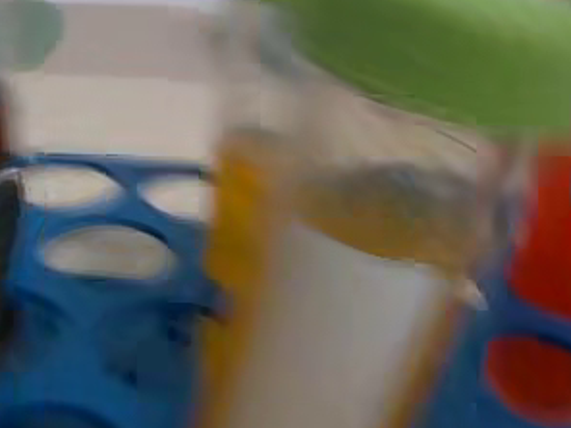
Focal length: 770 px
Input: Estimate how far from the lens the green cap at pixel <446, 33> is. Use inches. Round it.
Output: About 3 inches
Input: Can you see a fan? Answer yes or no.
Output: No
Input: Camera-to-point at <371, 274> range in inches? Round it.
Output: About 4 inches
